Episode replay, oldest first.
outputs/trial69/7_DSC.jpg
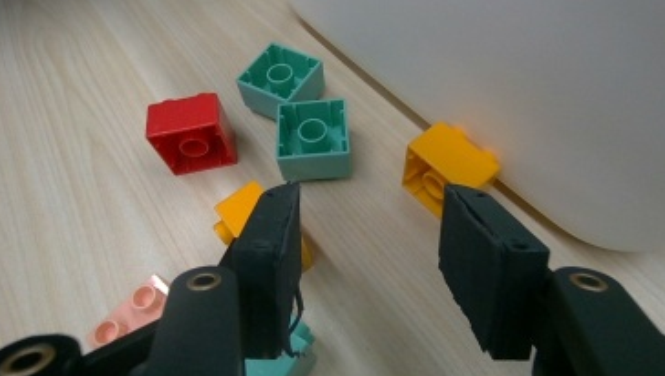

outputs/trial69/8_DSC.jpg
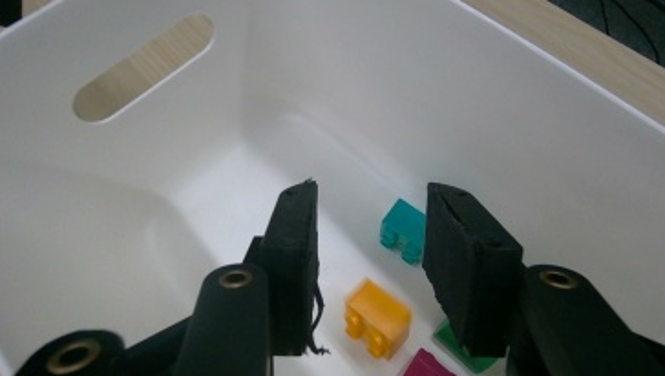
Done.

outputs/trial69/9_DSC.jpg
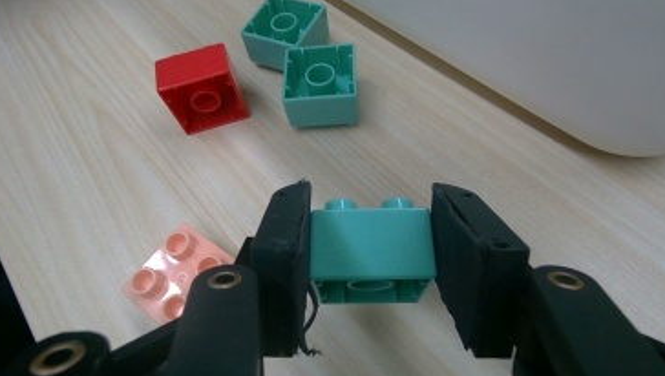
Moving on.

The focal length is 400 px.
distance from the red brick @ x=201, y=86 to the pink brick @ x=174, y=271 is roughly 8.1 centimeters
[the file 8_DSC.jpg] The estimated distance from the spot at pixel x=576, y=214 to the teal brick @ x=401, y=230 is 8.9 centimeters.
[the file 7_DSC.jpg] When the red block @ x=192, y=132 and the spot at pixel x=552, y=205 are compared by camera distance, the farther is the red block @ x=192, y=132.
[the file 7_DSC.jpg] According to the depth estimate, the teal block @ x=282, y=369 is 11.9 centimeters from the camera.
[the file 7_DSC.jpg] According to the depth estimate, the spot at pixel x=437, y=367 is 14.4 centimeters from the camera.
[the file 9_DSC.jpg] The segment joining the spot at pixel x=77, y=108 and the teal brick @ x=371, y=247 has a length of 19.1 centimeters.
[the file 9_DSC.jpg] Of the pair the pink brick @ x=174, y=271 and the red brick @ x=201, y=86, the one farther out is the red brick.
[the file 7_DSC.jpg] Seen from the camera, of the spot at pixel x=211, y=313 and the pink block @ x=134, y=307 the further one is the pink block @ x=134, y=307.
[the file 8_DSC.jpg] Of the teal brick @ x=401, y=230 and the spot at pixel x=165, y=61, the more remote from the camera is the spot at pixel x=165, y=61.
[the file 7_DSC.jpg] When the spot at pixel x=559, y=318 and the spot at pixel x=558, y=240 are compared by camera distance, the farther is the spot at pixel x=558, y=240.
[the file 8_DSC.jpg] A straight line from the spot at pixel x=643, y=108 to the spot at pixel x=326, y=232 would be 26.7 centimeters long.
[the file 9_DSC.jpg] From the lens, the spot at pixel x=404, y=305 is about 14.4 centimeters away.
